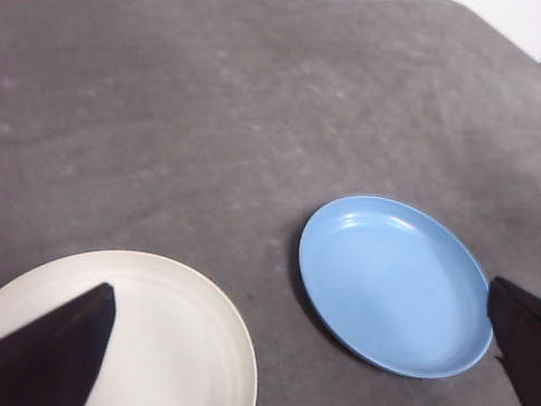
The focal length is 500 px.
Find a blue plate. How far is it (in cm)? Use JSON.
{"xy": [398, 288], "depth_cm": 50.2}
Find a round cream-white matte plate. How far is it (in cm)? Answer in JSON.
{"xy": [178, 372], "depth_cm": 38.2}
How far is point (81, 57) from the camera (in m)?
0.614
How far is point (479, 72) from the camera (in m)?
0.958
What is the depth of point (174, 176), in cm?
52.4
